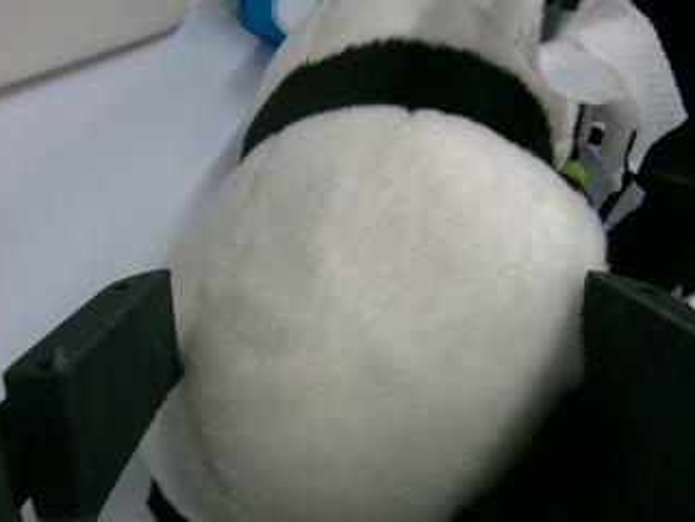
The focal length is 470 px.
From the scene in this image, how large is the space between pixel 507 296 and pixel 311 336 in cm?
4.0

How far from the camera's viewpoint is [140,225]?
0.228m

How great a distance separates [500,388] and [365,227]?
0.157ft

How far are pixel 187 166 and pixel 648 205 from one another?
1.318 feet

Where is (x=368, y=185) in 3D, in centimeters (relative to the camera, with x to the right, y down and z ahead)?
(0.5, -1.9, 12.0)

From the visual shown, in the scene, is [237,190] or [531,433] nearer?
[531,433]

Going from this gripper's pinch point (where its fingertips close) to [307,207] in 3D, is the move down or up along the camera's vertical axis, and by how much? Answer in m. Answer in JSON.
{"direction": "up", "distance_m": 0.021}

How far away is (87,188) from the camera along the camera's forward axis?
231 millimetres

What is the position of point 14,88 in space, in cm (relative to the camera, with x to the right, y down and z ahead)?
(-18.3, -9.5, 25.1)

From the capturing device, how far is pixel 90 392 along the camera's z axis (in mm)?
63

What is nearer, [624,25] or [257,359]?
[257,359]

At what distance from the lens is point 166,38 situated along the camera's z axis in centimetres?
31.5

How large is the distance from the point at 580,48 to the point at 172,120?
21.3cm

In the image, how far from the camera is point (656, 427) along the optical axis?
7.7cm

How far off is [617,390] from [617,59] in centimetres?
16.0

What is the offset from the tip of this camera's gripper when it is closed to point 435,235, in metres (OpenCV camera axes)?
(0.015, -0.014, 0.001)

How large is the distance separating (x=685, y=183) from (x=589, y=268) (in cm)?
32.1

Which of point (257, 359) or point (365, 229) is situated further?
point (365, 229)

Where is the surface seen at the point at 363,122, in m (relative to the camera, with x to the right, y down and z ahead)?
(0.004, -0.038, 0.129)

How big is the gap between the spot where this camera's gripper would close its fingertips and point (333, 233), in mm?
17

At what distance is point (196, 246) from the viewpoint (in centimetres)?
11.6

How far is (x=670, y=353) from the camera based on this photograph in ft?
0.247

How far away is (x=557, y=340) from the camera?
96mm

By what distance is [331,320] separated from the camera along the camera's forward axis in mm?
107

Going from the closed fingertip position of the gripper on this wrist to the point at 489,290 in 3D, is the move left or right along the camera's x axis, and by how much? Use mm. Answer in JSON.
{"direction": "right", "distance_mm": 23}

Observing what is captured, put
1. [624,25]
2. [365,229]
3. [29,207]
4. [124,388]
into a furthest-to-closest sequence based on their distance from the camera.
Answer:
[29,207] → [624,25] → [365,229] → [124,388]

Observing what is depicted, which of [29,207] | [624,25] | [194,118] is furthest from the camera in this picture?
[194,118]
